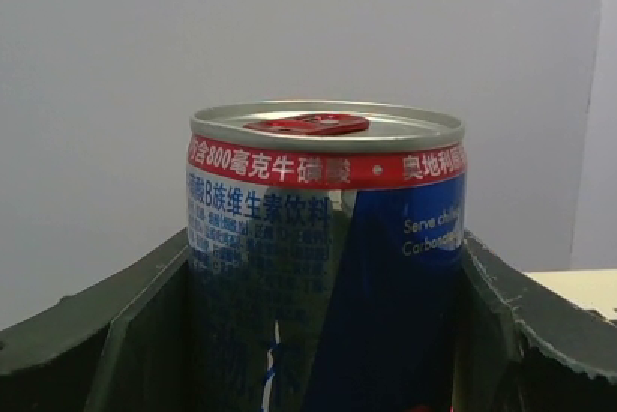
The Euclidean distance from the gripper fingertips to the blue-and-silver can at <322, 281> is 1.9 inches.
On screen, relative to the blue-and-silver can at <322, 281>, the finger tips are higher.
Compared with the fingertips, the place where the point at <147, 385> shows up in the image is lower.
